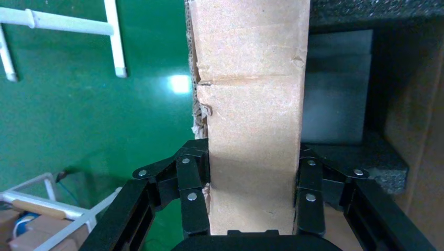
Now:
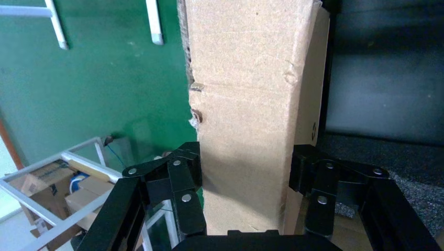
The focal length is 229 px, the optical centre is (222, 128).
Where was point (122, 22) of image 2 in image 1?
[83, 56]
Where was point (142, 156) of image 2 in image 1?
[100, 190]
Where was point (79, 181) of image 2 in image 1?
[27, 222]
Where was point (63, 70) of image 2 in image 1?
[8, 103]
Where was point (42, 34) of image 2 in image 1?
out of view
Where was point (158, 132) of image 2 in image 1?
[118, 163]
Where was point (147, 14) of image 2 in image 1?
[110, 50]
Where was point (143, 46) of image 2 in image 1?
[104, 79]
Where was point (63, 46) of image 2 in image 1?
[12, 78]
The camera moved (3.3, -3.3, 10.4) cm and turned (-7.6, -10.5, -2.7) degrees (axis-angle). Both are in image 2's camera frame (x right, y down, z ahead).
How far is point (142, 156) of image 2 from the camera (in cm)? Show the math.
In image 1: (100, 190)
Lens distortion: small
With the camera's turn undone = (100, 190) rotated by (7.6, 10.5, 2.7) degrees = (150, 151)
Disparity in x = 150 - 142 = 8 px, too small to triangulate
Estimated depth: about 215.2 cm
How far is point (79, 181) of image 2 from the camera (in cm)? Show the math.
In image 1: (27, 222)
Lens distortion: small
With the camera's turn undone = (27, 222) rotated by (7.6, 10.5, 2.7) degrees = (93, 172)
Disparity in x = 93 - 79 = 14 px
Pixels from centre = 93 - 222 = -129 px
Depth = (focal length * move right - pixels from centre * move ahead) / disparity = (229 * 3.3 - (-129) * 10.4) / 14 = (755.7 - (-1341.6)) / 14 = 2097.3 / 14 = 149.8 cm
